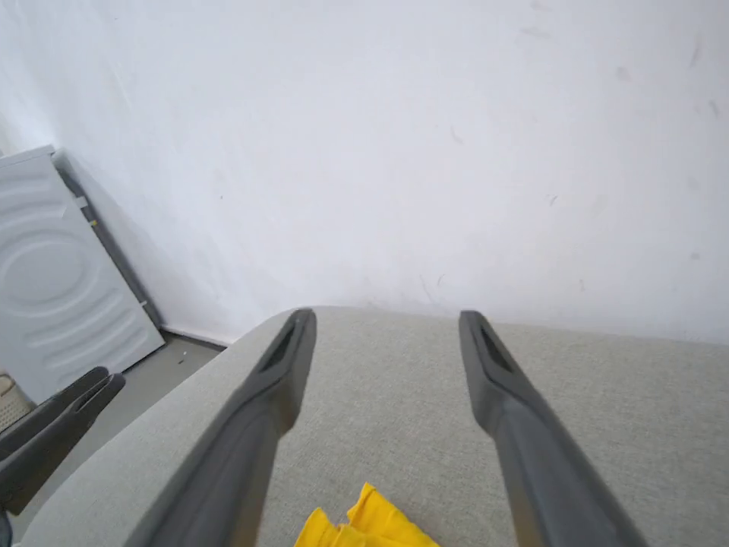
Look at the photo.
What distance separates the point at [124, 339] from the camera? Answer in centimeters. 148 cm
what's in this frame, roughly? Two grey gripper fingers over a grey fabric-like surface with some bright cloth at the bottom edge, a scuffed wall behind, and a pale ribbed panel and a dark two-pronged object at the left.
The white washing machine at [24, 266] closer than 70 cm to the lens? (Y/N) N
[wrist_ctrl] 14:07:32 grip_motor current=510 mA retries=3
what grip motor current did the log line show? 510 mA
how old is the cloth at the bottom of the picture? Can't tell its age from a photo.
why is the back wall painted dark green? It isn't green, the wall is white with some scuff marks.
